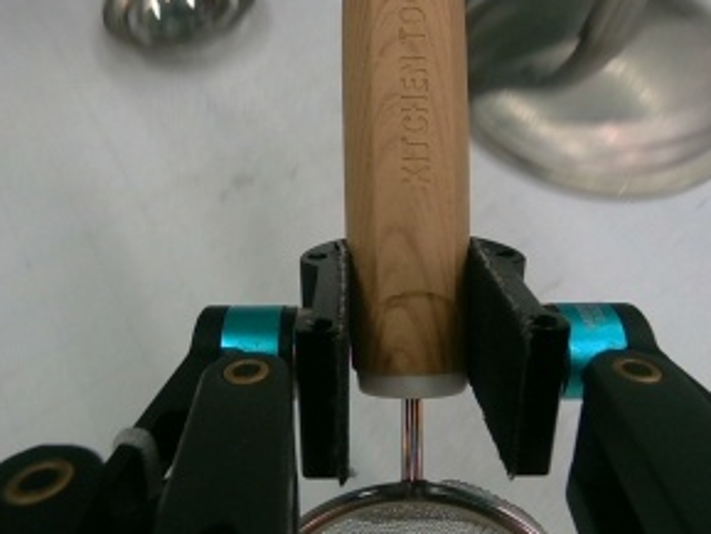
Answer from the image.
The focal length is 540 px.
Along the camera's viewing axis, the spot at pixel column 180, row 303 is 197 millimeters out.
The camera depth at the small strainer @ column 409, row 267 is 90 millimeters.
The real-world distance between the spot at pixel column 146, row 222 and the small strainer @ column 409, row 267 is approximately 155 millimeters.
From the look of it, the spot at pixel column 30, row 79 is 247 millimeters from the camera.
Between the spot at pixel column 626, row 50 and the spot at pixel column 30, row 79, the distance is 272 millimeters.
The spot at pixel column 626, row 50 appears at a camera distance of 235 millimeters.
